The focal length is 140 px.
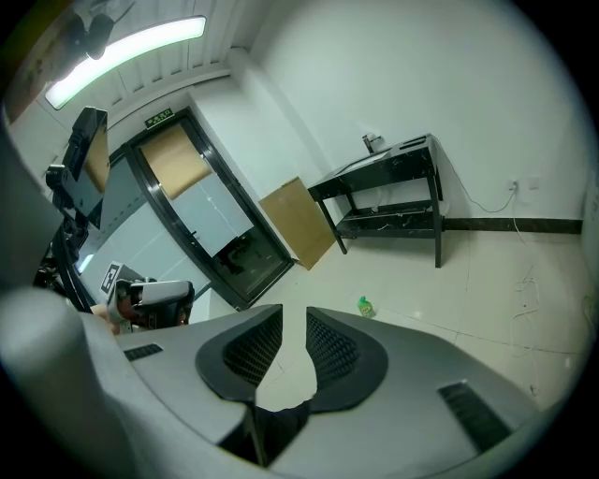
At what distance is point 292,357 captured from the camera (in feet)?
2.835

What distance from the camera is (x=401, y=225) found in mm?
876

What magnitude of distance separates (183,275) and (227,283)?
1.716 feet

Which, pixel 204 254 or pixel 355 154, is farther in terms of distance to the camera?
pixel 204 254

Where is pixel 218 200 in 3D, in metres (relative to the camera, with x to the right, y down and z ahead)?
(-0.918, -0.439, 1.493)

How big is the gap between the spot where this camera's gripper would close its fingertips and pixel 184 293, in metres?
0.161

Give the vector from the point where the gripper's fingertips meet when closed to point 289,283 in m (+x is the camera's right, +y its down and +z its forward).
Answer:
(-0.095, 0.494, 1.594)

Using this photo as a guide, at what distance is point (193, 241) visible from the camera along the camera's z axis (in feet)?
4.466

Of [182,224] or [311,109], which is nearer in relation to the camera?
[311,109]

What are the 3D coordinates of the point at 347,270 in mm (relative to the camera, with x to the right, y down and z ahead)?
(489, 318, 1337)

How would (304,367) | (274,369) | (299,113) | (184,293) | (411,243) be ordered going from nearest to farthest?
(184,293), (304,367), (274,369), (411,243), (299,113)

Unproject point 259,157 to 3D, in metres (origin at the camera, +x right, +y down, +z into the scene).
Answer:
(-0.407, -0.865, 1.372)

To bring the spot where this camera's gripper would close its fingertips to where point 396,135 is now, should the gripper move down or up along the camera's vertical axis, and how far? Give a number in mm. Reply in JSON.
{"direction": "up", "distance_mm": 837}

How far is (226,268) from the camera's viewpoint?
5.183 feet

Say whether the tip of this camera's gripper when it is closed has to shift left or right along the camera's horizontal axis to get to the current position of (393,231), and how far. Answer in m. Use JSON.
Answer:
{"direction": "right", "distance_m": 0.689}

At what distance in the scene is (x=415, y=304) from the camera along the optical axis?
2.331ft

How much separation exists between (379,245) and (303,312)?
1.004m

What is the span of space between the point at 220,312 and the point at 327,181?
4.840ft

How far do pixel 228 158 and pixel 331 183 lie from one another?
1124 millimetres

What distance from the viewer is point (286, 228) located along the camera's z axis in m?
1.541

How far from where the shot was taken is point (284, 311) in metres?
1.330

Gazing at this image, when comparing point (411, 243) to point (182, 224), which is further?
point (182, 224)

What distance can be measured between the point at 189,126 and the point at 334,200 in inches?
78.27

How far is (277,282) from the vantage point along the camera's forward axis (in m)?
1.855

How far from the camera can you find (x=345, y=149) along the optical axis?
1196 millimetres

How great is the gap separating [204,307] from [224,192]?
1.248m

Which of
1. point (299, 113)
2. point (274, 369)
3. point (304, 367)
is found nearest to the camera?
point (304, 367)
